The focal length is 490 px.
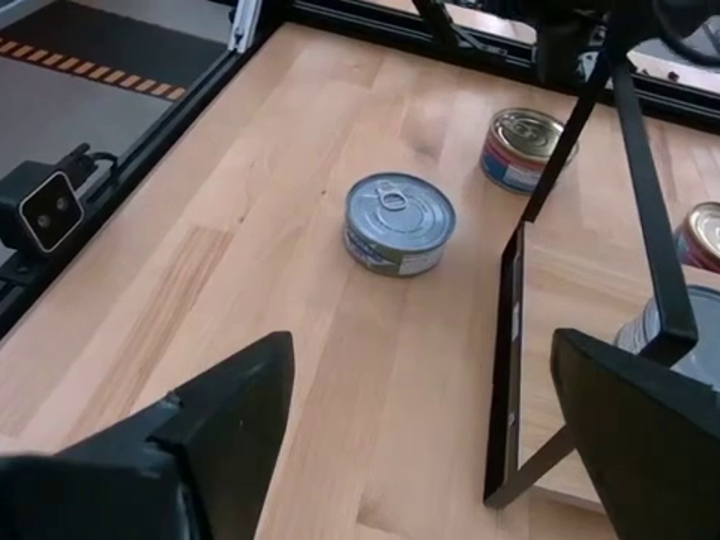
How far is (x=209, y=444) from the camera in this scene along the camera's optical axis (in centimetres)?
6.5

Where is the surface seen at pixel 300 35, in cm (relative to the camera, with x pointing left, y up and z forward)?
(7.3, 29.3, 61.1)

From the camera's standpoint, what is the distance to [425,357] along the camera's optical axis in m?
0.329

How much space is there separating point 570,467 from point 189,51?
227.2 centimetres

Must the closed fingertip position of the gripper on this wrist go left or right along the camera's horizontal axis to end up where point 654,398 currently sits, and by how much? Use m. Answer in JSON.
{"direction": "right", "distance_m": 0.030}

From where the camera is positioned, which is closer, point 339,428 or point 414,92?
point 339,428

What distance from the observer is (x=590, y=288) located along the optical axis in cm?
32.9

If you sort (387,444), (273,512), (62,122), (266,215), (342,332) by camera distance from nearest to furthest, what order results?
(273,512), (387,444), (342,332), (266,215), (62,122)

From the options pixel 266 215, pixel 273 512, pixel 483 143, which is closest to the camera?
pixel 273 512

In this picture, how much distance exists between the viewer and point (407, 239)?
0.355 meters

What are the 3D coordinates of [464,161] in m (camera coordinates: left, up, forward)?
(-0.103, 0.108, 0.481)

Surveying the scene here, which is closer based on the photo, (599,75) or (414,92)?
(599,75)

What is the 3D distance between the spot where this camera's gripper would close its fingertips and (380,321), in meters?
0.236

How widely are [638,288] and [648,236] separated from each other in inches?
7.80

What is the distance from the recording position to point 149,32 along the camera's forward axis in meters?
2.161

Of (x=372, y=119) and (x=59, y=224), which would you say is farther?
(x=372, y=119)

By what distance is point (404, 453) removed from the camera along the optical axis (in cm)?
28.6

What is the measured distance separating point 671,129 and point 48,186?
646 millimetres

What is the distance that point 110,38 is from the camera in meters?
2.078

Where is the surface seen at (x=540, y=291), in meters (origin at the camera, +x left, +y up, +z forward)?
(-0.121, -0.014, 0.322)

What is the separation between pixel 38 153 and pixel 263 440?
1832 mm

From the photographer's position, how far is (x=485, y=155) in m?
0.462

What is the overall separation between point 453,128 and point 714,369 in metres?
0.365

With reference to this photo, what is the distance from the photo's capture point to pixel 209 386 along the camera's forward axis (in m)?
0.077

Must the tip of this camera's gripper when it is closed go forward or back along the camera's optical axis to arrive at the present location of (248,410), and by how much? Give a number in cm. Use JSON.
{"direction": "back", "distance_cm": 3.1}

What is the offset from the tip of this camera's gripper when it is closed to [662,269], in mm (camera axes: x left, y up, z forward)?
(-83, 19, 44)

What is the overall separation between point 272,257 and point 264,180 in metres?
0.088
